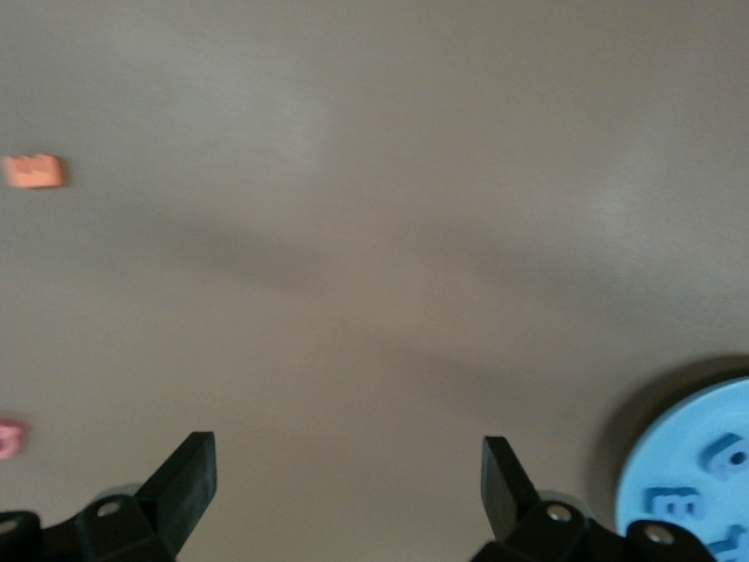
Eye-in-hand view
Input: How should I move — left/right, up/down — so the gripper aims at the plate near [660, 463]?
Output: Right: 21.6 centimeters; down: 8.1 centimeters.
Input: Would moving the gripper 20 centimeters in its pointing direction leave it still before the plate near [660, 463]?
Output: No.
